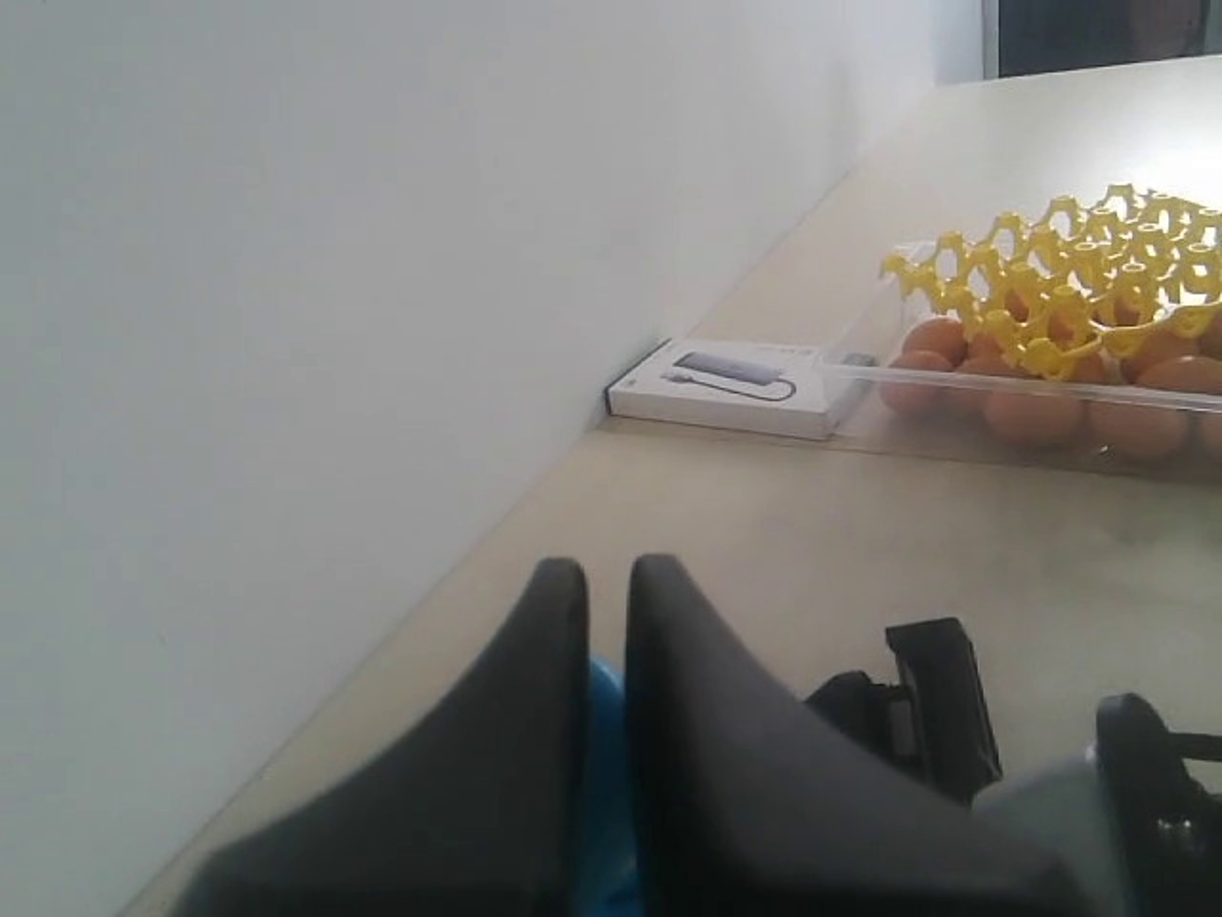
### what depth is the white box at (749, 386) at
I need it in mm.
Maybe 647 mm.

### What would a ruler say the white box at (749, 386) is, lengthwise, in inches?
close to 6.7 in

